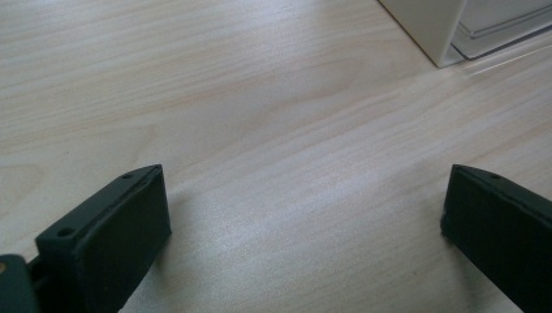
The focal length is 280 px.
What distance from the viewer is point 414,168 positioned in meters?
0.137

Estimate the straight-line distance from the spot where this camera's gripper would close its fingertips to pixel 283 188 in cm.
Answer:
2.2

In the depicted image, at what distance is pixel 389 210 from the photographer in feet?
0.418

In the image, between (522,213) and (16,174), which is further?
(16,174)

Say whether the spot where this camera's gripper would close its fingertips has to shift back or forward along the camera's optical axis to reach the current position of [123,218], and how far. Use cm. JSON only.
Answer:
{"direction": "back", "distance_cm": 4.4}

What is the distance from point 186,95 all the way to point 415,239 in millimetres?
135

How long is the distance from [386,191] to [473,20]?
4.88 inches

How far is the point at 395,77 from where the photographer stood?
0.533 feet

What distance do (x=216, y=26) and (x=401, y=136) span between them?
0.436 feet

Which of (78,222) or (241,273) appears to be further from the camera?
(241,273)

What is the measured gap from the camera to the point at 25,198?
0.132 meters

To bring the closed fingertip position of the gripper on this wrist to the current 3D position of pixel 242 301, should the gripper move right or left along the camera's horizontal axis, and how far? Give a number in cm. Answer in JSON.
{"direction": "left", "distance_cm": 2.3}

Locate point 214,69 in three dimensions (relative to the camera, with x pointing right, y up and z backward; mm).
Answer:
(-36, 51, -166)

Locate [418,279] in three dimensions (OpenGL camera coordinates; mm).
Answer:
(58, -50, -115)

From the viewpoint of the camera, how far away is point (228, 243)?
12.2cm

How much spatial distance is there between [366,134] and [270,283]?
0.279 feet

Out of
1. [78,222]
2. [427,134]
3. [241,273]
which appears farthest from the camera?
[427,134]

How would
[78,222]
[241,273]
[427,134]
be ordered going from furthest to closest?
1. [427,134]
2. [241,273]
3. [78,222]

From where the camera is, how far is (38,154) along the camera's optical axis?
0.142 meters

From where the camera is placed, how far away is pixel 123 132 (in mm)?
147

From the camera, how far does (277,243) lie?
12.1 centimetres

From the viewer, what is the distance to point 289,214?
0.127 m

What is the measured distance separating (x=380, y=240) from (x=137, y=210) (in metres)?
0.097

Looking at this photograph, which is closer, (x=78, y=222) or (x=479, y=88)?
(x=78, y=222)

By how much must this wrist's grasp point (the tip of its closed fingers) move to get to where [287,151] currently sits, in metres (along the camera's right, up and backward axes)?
(-0.004, 0.010, -0.028)

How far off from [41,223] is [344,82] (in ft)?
0.545

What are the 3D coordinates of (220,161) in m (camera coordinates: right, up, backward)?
(-0.027, -0.002, -0.139)
